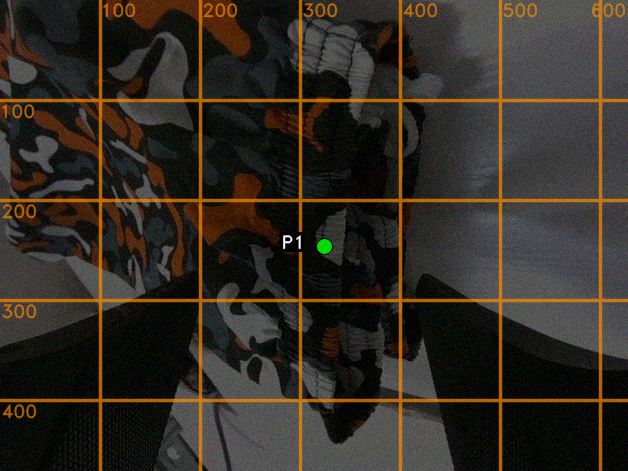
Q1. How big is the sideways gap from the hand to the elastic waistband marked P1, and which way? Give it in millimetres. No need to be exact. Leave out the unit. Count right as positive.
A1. 6

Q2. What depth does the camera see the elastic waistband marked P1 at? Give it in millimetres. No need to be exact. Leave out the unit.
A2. 129

